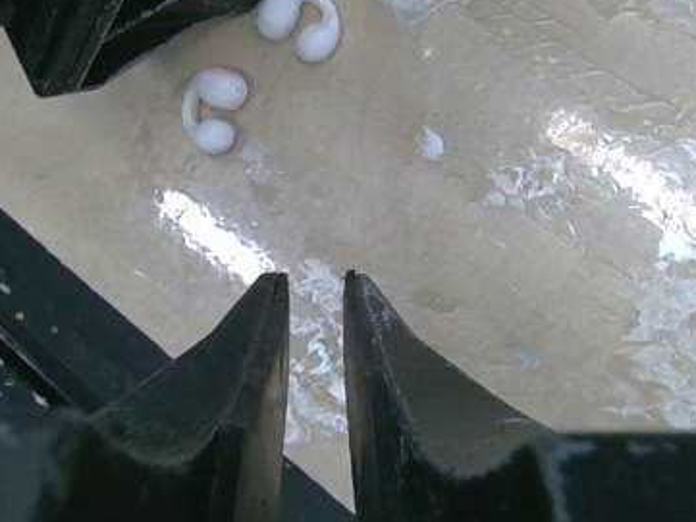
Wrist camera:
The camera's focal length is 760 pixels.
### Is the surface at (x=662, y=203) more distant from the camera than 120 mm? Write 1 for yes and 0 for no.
1

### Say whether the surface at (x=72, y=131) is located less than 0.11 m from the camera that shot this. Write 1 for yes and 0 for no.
0

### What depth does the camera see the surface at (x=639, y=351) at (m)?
0.223 m.

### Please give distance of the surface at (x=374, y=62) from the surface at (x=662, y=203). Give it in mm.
97 mm.

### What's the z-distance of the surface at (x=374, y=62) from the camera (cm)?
24.1 cm.

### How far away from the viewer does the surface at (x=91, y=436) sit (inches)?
1.4 in.

